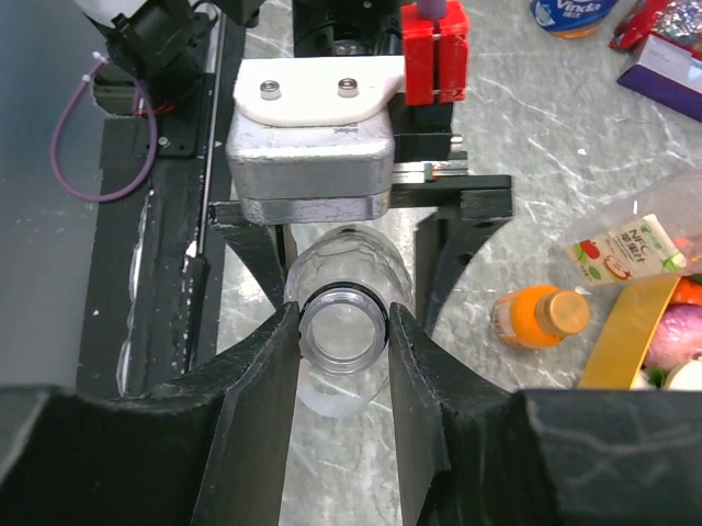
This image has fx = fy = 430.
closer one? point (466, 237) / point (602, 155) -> point (466, 237)
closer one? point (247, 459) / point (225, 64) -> point (247, 459)
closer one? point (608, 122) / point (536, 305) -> point (536, 305)
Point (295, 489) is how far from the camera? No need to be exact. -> 0.45 m
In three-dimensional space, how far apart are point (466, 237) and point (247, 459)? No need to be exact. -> 0.13 m
